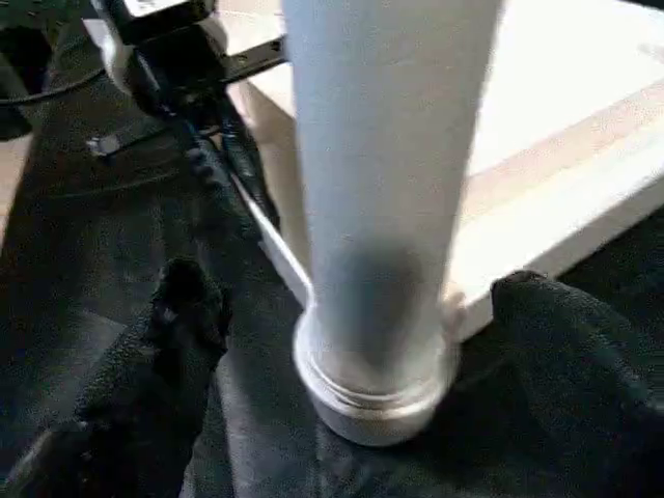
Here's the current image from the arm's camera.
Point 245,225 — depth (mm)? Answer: Maybe 220 millimetres.
